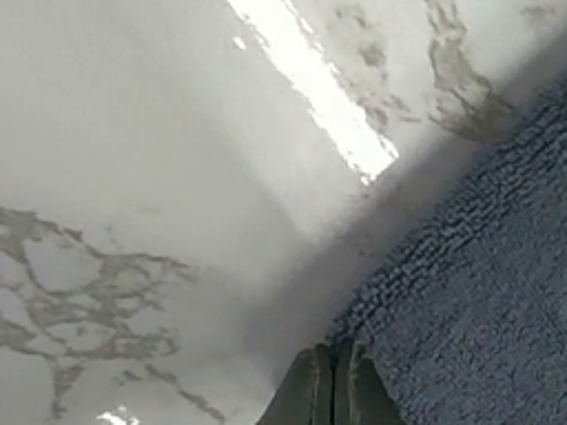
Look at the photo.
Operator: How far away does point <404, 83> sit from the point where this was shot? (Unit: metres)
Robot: 0.15 metres
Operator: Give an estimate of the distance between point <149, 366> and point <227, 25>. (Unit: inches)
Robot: 2 inches
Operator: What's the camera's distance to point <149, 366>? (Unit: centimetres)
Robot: 15 centimetres
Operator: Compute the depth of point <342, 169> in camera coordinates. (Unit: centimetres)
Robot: 15 centimetres
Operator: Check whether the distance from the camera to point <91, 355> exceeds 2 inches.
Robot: yes
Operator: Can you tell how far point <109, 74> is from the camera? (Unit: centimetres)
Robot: 13 centimetres
